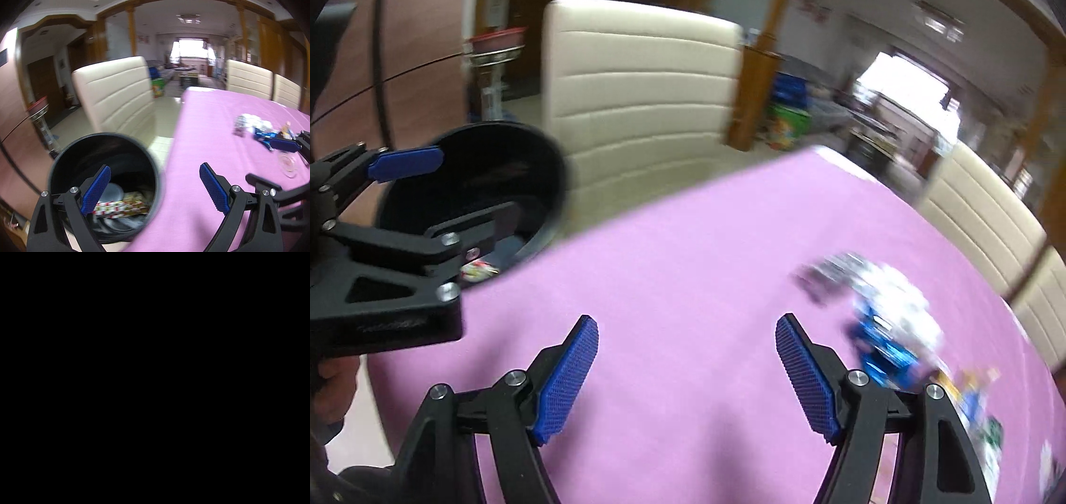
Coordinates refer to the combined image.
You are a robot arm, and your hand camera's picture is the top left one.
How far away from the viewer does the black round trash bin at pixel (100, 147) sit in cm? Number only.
25.7

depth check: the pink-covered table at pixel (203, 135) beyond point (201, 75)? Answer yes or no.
No.

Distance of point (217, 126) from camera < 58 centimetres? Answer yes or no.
Yes.

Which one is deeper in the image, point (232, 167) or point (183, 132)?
point (183, 132)

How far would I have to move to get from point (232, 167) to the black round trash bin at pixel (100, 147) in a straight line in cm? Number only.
28.3

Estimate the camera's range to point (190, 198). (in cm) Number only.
15.1

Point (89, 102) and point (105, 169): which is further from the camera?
point (89, 102)

